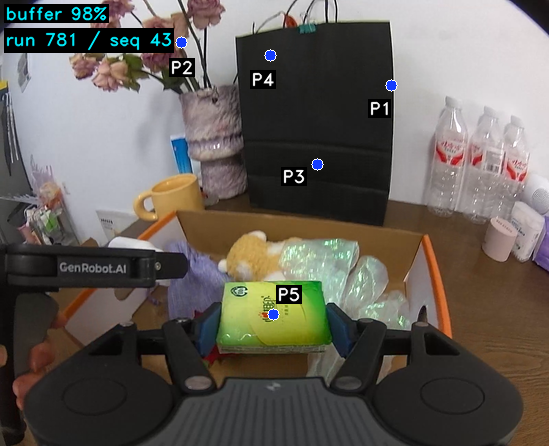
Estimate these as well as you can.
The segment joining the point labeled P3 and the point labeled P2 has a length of 12.4 inches.
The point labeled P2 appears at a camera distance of 11.7 inches.
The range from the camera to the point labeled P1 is 10.4 inches.
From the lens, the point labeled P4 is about 12.4 inches away.
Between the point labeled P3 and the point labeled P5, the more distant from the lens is the point labeled P3.
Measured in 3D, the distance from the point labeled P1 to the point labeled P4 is 7.4 inches.
